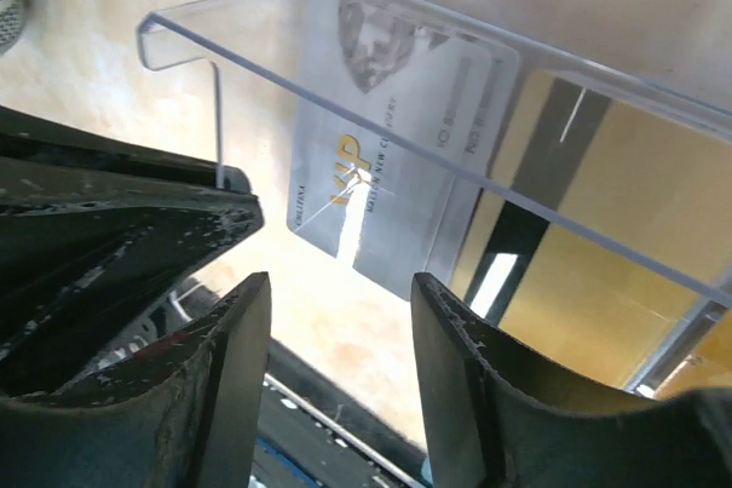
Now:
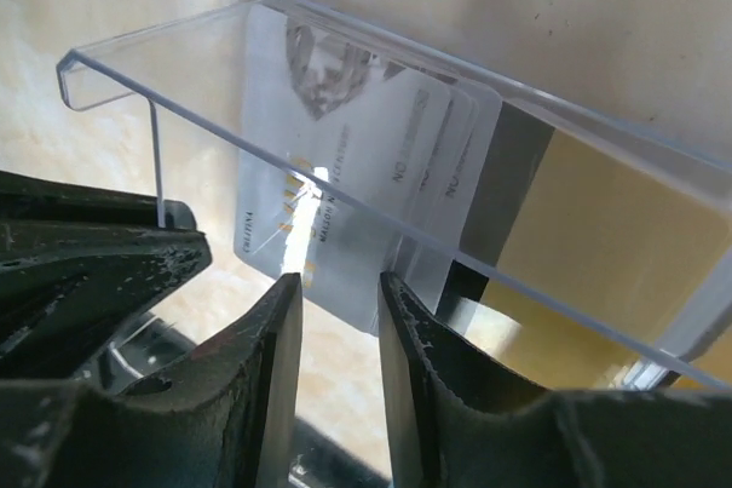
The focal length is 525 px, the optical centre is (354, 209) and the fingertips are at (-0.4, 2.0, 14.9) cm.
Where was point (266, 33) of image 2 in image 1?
[319, 12]
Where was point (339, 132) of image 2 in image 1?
[386, 103]
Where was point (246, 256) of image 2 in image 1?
[296, 228]
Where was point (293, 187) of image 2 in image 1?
[344, 160]
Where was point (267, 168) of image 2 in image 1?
[319, 142]
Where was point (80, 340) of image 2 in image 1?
[144, 288]
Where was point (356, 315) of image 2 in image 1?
[398, 282]
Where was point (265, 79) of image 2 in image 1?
[317, 55]
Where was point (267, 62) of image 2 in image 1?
[320, 39]
